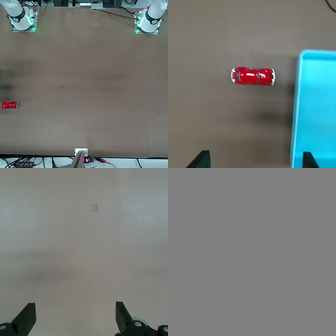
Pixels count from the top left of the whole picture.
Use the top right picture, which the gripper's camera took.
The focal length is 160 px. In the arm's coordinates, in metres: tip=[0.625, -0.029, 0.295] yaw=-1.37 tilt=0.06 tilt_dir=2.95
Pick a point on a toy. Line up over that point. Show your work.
Toy: pixel (253, 76)
Where the gripper would land: (265, 101)
Offset right in the image ≈ -0.030 m
Offset up in the image ≈ 0.073 m
Image right, in the arm's axes = (cos(yaw), sin(yaw)) = (cos(-1.37), sin(-1.37)) = (0.199, -0.980)
Image up, in the arm's axes = (-sin(yaw), cos(yaw)) = (0.980, 0.199)
Move = offset right × image right + offset up × image up = -0.030 × (0.199, -0.980) + 0.073 × (0.980, 0.199) = (0.066, 0.044) m
Goal = tip + move = (0.625, -0.029) + (0.066, 0.044) = (0.691, 0.015) m
Length of the move = √(0.066² + 0.044²) = 0.079 m
Lined up before the move (within 0.02 m)? 0.079 ≥ 0.02, so no
